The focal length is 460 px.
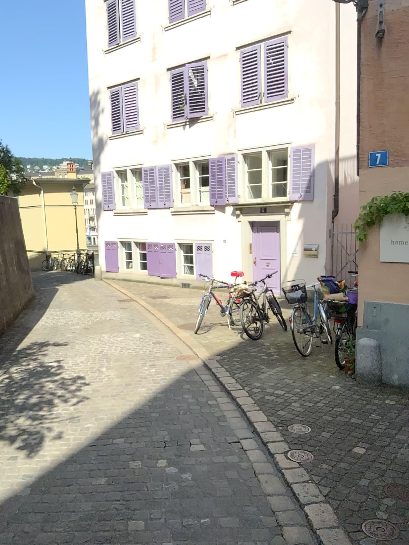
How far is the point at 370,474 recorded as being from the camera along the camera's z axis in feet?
9.78

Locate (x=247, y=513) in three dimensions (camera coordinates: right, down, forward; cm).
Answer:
(24, 142, 267)

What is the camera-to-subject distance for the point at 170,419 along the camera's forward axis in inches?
160

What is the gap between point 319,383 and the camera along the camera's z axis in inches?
195

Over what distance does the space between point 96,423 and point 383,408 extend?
2.60m

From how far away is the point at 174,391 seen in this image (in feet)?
15.8

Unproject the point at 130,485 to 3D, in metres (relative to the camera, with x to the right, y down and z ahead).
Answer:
(-0.49, 1.39, 2.96)

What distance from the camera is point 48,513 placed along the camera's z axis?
264 cm

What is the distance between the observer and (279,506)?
2723mm

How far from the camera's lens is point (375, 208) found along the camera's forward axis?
4.77 metres

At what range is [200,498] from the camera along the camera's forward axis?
2.82 m

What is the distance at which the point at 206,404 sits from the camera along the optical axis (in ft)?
14.5

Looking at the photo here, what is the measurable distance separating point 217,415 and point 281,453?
0.91 metres

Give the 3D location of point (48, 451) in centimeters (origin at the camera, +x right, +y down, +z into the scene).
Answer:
(-117, 136, 342)
